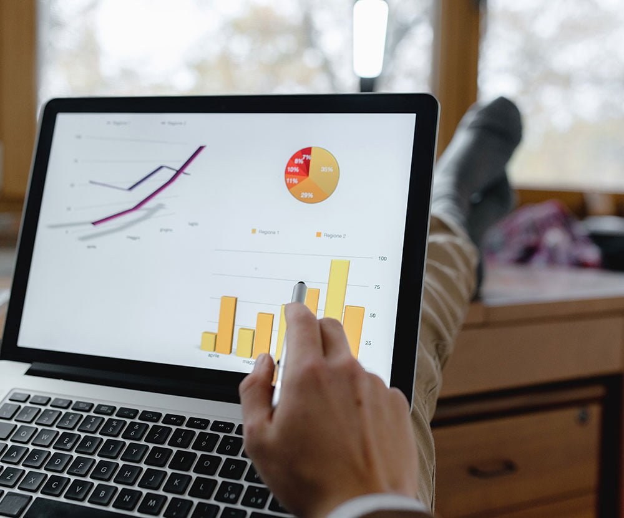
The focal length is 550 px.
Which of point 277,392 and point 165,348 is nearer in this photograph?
point 277,392

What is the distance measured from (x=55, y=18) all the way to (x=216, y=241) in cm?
100

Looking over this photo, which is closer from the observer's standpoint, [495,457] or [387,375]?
[387,375]

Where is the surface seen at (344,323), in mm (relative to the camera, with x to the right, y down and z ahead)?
(24, 49, 418)

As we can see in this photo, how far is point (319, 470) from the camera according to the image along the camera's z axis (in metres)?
0.27

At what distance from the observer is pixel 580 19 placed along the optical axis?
1.66 meters

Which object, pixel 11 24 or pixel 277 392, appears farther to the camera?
pixel 11 24

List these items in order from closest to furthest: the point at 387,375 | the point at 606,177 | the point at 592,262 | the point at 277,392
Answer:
the point at 277,392 → the point at 387,375 → the point at 592,262 → the point at 606,177

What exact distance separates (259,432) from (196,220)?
234mm

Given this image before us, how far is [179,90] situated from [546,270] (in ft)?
3.14

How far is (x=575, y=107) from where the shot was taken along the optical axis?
1711 mm

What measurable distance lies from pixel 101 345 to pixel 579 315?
84 cm

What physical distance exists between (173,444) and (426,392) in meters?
0.24

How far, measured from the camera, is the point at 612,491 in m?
1.04

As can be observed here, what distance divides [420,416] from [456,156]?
0.68 m

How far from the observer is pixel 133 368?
1.49ft

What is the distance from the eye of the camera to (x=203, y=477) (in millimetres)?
346

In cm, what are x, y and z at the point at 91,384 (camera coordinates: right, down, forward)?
(-18, 10, 45)

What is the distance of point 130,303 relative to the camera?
18.5 inches

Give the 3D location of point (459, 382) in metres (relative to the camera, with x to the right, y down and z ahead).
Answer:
(0.24, 0.20, 0.90)

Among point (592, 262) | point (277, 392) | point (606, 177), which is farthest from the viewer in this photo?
point (606, 177)

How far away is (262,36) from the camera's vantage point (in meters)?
1.33

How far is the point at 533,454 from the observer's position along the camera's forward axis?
0.97 metres
